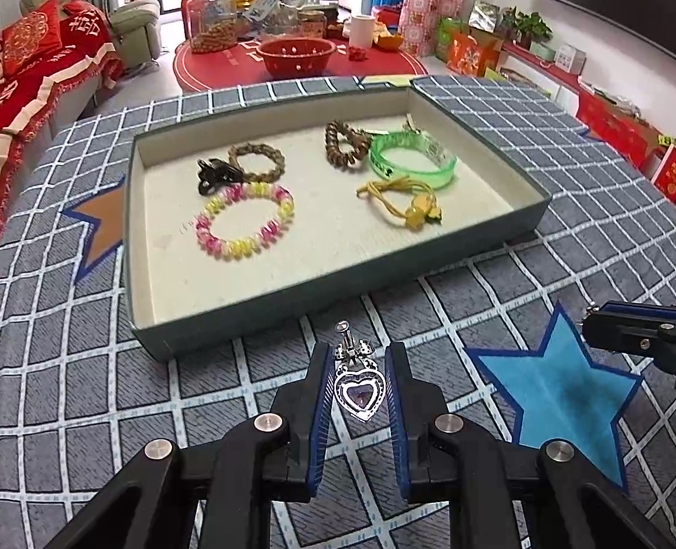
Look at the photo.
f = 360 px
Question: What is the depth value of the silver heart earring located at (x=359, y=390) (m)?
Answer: 0.127 m

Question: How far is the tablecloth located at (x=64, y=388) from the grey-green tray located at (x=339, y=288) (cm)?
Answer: 17.9 cm

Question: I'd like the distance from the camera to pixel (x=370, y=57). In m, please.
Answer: 0.873 m

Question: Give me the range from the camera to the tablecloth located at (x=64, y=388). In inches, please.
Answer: 6.4 in

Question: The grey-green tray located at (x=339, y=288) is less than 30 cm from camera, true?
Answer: yes

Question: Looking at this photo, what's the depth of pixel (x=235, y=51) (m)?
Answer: 0.894 m

